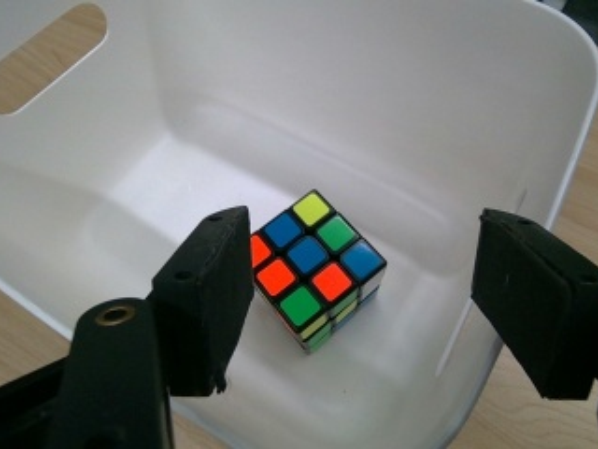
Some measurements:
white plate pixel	Not in the image.
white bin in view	Yes.
